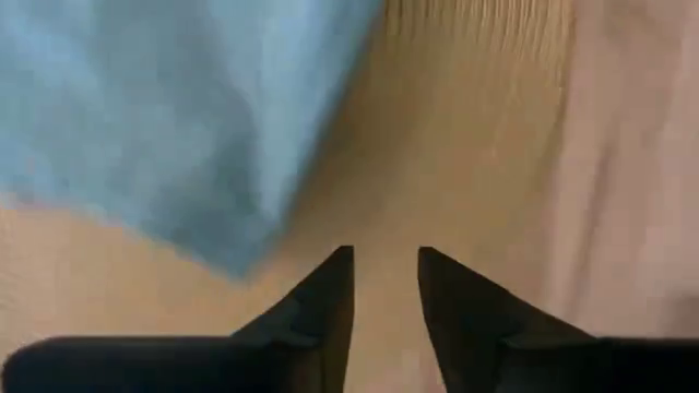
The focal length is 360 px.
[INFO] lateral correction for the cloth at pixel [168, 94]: Left.
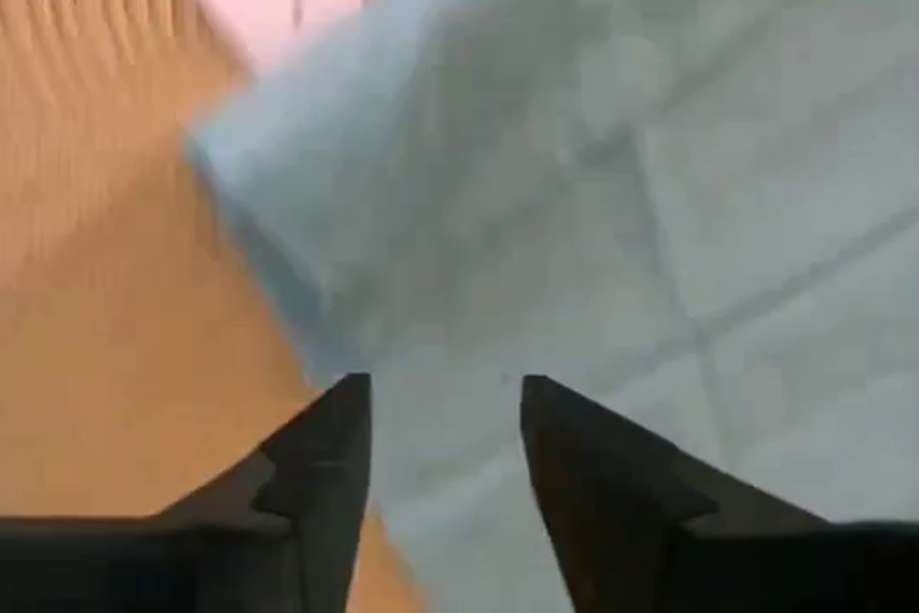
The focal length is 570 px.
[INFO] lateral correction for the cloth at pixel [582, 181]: Right.
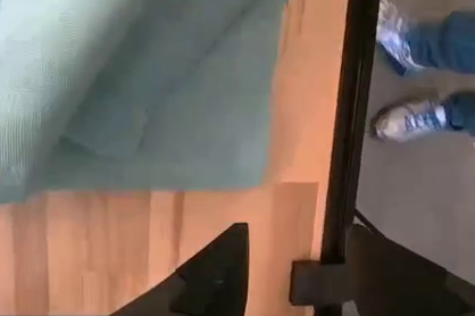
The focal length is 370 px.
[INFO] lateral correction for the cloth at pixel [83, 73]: Left.
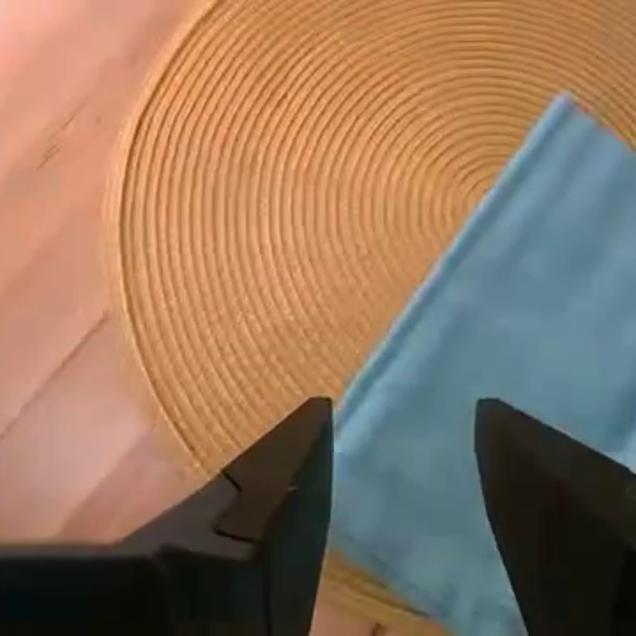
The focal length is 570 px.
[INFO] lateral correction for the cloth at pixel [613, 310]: Right.
